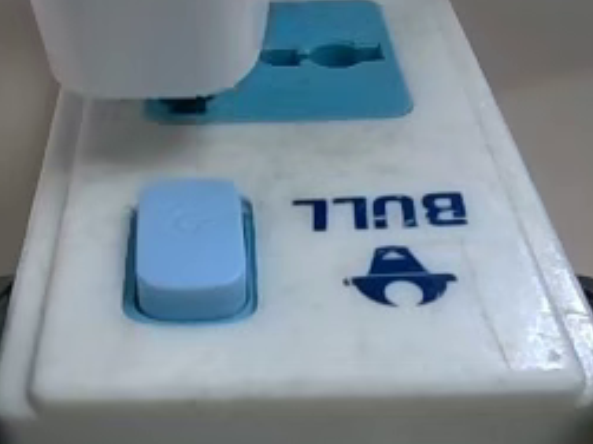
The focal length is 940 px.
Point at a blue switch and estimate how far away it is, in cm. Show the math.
Location: (192, 272)
Opposite edges: (133, 250), (249, 250)
Size in pixels = 249 − 133 = 116 px
True size ≈ 1.1 cm
Distance from the camera = focal length × true size / size in pixels = 940 × 1.1 / 116 = 8.9 cm
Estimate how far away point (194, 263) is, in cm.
9.1
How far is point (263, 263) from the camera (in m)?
0.096
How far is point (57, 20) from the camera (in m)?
0.092
